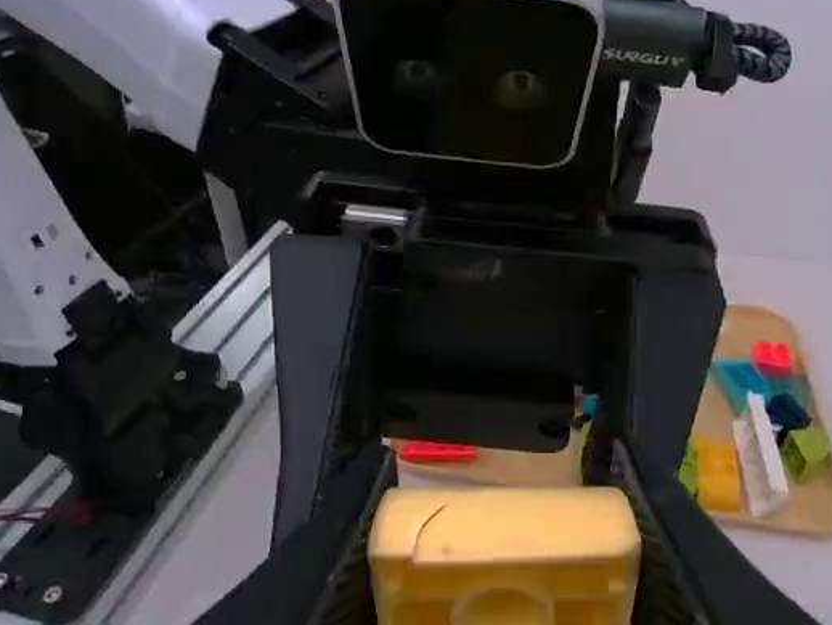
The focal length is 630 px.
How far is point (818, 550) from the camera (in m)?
0.477
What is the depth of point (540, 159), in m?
0.126
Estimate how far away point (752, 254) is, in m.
0.805
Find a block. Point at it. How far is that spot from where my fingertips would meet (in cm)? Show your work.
Where the fingertips would meet: at (512, 478), depth ≈ 9.5 cm
Block: at (508, 543), depth ≈ 7.1 cm
Forward = object depth − fingertip depth = 7.1 − 9.5 = -2.4 cm
Right of the fingertips ≈ -0.1 cm
Down from the fingertips ≈ -0.1 cm
Straight-line distance = √(forward² + right² + down²) = √((-2.4)² + (-0.1)² + (-0.1)²) = 2.4 cm
